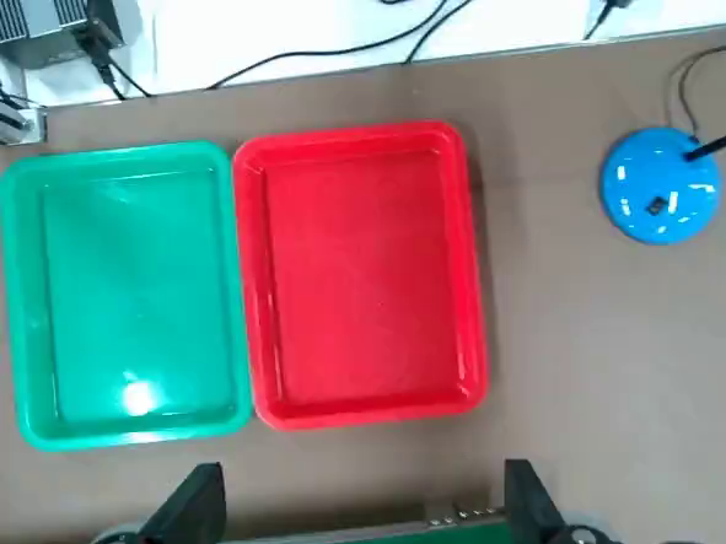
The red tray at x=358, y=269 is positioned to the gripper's left.
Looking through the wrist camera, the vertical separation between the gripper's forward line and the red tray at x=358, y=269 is 39 mm up.
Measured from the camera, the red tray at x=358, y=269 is 560 mm away.
